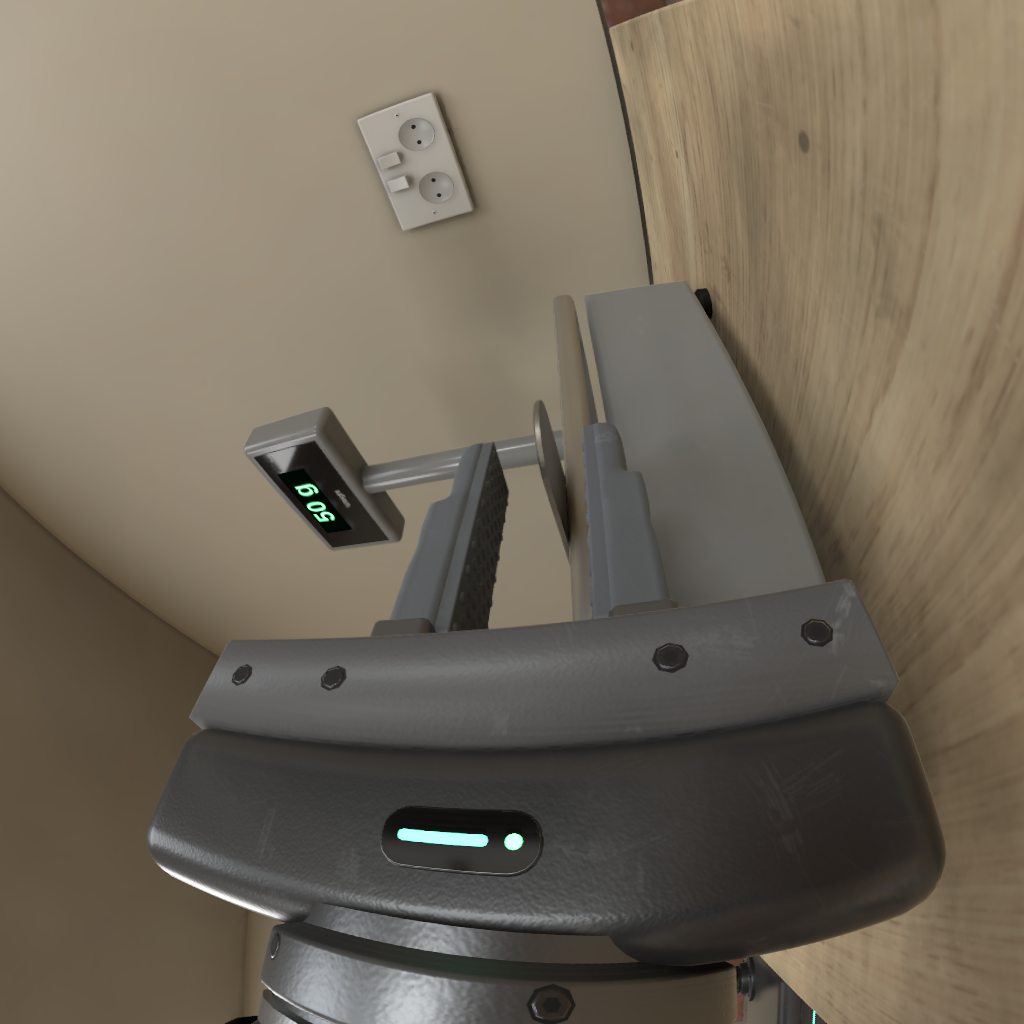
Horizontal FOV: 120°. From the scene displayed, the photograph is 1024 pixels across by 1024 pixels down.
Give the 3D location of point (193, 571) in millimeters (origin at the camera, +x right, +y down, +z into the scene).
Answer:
(-876, 164, 1147)

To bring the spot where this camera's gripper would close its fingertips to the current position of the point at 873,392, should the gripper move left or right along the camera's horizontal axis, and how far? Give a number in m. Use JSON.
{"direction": "right", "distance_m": 0.099}

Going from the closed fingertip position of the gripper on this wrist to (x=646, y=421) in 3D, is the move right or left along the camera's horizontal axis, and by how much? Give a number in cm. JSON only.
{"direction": "right", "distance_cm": 5.1}

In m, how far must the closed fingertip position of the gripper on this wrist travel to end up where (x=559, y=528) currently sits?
0.03

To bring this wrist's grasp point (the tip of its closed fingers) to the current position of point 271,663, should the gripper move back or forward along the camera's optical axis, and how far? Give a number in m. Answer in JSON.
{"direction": "back", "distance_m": 0.077}

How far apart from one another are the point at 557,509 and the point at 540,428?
2.8cm

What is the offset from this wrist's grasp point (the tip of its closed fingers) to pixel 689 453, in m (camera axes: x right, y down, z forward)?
(0.064, -0.008, 0.042)

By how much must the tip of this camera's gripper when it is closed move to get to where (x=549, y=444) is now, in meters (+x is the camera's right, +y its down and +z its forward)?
(0.002, -0.006, 0.010)

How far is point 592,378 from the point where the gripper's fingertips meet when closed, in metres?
0.55

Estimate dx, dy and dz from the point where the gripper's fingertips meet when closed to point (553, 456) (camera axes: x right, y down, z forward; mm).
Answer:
(4, -3, 16)

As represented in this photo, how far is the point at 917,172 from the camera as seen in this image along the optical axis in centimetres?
6.4

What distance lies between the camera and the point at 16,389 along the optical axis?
621 mm

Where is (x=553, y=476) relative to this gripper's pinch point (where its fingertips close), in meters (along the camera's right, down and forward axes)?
(0.004, 0.005, 0.008)

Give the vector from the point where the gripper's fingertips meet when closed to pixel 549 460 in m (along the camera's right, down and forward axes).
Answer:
(0.002, 0.000, 0.004)

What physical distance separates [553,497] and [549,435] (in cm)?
2.5

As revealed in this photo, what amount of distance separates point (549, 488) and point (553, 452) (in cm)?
2.4

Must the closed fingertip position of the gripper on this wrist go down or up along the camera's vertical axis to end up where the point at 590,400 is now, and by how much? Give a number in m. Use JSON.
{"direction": "up", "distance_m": 0.040}

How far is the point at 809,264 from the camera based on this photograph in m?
0.14

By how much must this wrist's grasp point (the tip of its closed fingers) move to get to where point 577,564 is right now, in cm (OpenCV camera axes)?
(1.2, 3.4, 1.3)

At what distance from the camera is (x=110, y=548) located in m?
1.08
